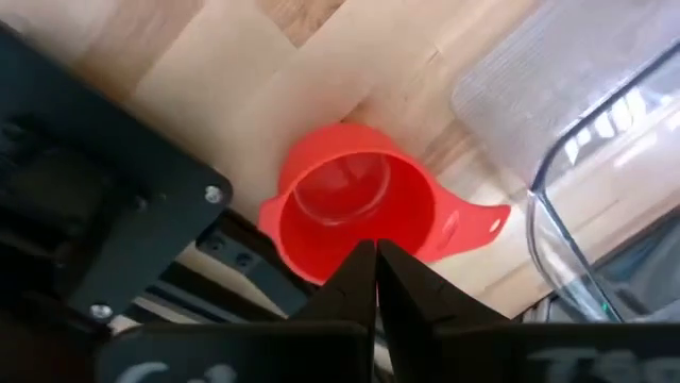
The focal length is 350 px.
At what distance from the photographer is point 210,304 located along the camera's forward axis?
8.67 inches

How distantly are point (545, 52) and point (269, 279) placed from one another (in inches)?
8.33

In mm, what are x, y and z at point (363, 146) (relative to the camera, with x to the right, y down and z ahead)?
(10, -23, 160)

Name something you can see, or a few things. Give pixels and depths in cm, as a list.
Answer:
- red cup (351, 202): 22.3 cm

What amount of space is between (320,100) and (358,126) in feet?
0.083

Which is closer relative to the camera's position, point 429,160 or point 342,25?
point 342,25

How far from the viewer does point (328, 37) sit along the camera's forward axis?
0.173 m

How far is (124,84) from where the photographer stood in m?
0.165

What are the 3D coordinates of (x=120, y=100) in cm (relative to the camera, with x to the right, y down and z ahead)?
(-11.0, -4.7, 16.8)

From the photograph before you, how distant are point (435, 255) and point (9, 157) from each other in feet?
0.667

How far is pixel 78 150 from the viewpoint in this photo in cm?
14.6

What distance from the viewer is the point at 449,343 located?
53mm

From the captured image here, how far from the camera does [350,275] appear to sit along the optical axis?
0.260 ft

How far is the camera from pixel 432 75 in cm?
19.4

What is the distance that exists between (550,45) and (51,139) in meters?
0.256

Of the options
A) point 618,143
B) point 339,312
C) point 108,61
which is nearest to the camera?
point 339,312

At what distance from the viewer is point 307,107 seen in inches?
7.47

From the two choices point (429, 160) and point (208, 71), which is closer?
point (208, 71)
